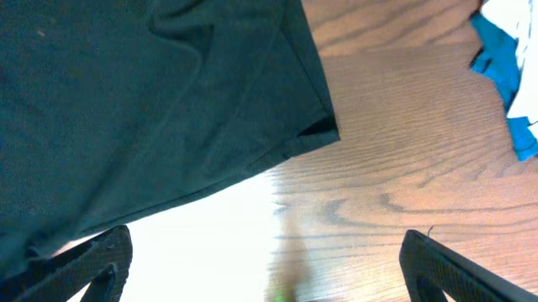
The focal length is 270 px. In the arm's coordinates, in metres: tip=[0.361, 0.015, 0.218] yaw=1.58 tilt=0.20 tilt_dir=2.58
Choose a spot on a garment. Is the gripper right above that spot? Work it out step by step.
Garment: pixel (165, 97)
Going straight down, the gripper lands at: (246, 128)
Offset right in the picture ≈ -0.088 m
Offset up in the picture ≈ 0.035 m
Picture right, in the arm's axes = (cos(yaw), sin(yaw)) = (cos(1.58), sin(1.58)) = (-0.009, 1.000)
Picture up, in the arm's axes = (-sin(yaw), cos(yaw)) = (-1.000, -0.009)
Move = offset right × picture right + offset up × picture up = -0.088 × (-0.009, 1.000) + 0.035 × (-1.000, -0.009) = (-0.034, -0.088) m
New position = tip + move = (0.361, 0.015) + (-0.034, -0.088) = (0.327, -0.073) m
Distance to move = √((-0.034)² + (-0.088)²) = 0.094 m
Lined up (within 0.02 m)? 0.094 ≥ 0.02, so no
